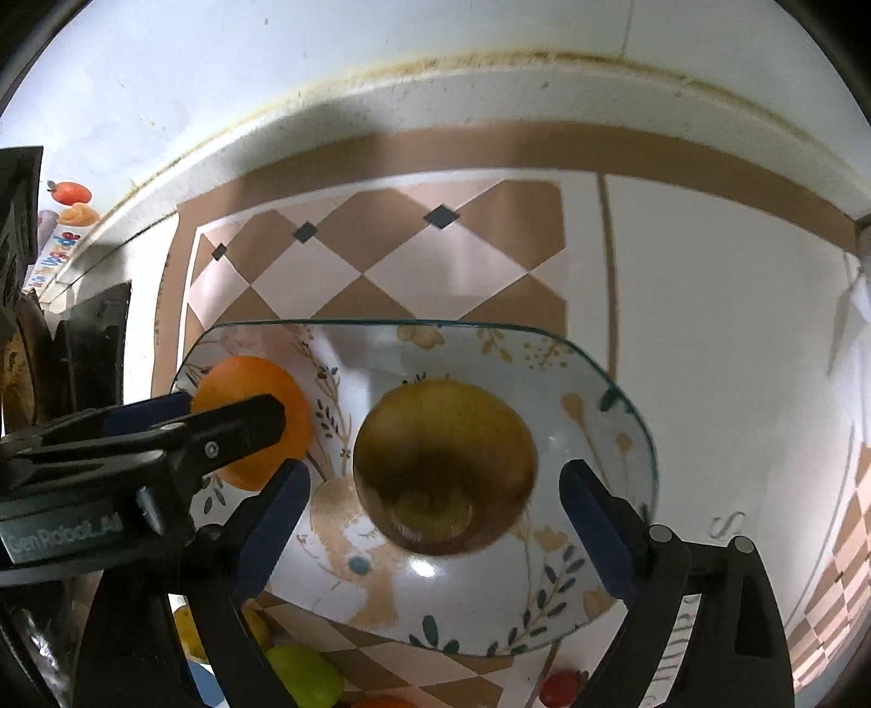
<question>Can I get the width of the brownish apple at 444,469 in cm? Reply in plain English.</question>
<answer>Approximately 5.8 cm.</answer>
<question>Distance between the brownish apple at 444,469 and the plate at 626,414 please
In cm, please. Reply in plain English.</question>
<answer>~7.2 cm</answer>
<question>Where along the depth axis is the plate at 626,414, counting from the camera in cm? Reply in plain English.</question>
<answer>It's about 11.0 cm away.</answer>
